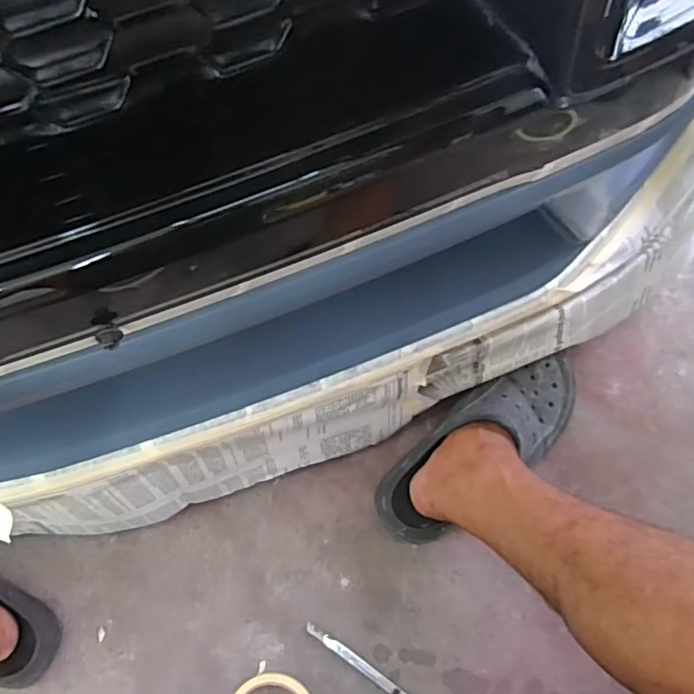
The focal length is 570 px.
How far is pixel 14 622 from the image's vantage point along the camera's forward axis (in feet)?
1.788

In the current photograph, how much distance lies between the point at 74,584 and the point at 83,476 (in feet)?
0.730

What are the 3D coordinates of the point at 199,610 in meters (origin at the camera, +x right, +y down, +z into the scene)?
(-0.169, 0.302, 0.601)

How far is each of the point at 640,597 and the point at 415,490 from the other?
9.78 inches

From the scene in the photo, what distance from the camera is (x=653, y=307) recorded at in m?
0.795

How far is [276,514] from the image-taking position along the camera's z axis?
25.55 inches

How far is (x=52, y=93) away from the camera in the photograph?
0.252 metres

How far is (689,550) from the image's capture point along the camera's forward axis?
0.449 meters

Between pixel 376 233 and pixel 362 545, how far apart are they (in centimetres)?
42.1

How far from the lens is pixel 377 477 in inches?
26.75

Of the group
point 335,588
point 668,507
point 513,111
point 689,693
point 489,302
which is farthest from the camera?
point 668,507

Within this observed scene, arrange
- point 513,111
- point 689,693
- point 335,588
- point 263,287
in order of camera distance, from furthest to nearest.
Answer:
point 335,588 > point 689,693 > point 263,287 > point 513,111

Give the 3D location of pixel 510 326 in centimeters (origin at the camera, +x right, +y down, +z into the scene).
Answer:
(15.5, -1.5, 57.8)

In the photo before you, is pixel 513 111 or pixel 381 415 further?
pixel 381 415

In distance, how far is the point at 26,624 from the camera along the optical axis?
54.9 cm

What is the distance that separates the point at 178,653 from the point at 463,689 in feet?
1.026

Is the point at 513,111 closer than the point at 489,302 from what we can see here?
Yes

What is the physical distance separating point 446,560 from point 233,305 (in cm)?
43.9

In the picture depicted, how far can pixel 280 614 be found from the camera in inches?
23.74

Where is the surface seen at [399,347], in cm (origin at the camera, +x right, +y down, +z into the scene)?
(4.4, 0.4, 52.4)

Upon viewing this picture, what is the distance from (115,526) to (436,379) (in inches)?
14.94

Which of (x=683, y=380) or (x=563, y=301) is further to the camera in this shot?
(x=683, y=380)

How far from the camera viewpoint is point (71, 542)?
24.24 inches
